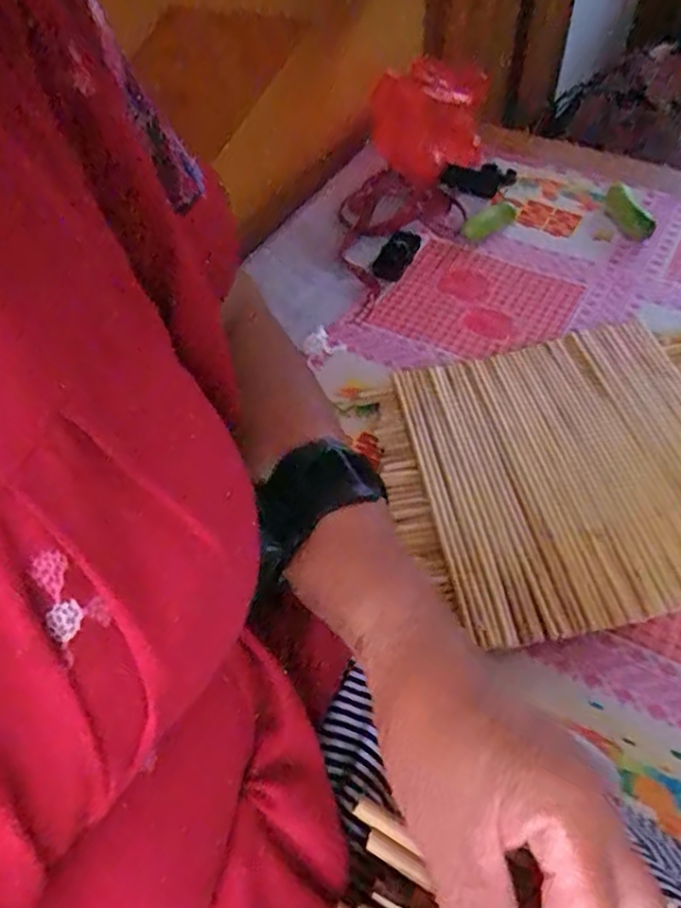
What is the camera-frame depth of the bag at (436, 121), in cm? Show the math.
Opposite edges: (427, 56), (427, 185)
True size across the line of sight ~ 22.1 cm
Size in pixels = 185 - 56 = 129 px
Focal length ~ 650 px
Distance from the camera = focal length * true size / size in pixels = 650 * 22.1 / 129 = 111.4 cm
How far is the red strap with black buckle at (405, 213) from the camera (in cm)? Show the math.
Opposite edges: (343, 266), (440, 187)
True size across the line of sight ~ 21.3 cm
Size in pixels = sqrt((440 - 343)**2 + (266 - 187)**2) = 125 px
Distance from the camera = focal length * true size / size in pixels = 650 * 21.3 / 125 = 110.8 cm
